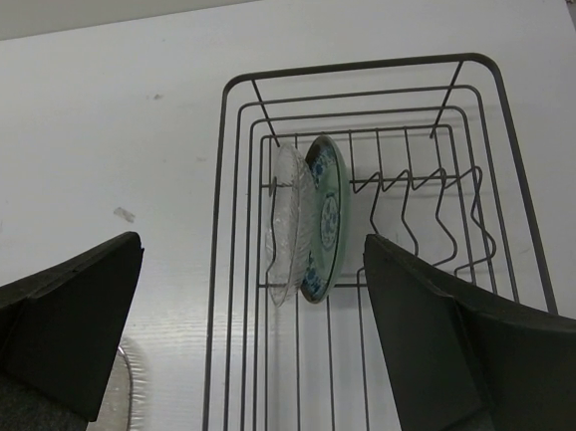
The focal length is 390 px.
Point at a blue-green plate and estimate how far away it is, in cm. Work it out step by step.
Location: (324, 159)
Edges: (323, 299), (329, 137)
Apparent size = sqrt((329 - 323)^2 + (299 - 137)^2) = 162 px
Actual size: about 13.6 cm
Depth = focal length * actual size / apparent size = 390 * 13.6 / 162 = 32.7 cm
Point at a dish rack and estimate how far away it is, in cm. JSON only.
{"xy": [422, 125], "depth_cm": 44.1}
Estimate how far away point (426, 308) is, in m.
0.091
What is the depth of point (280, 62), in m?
0.513
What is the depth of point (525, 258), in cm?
38.1
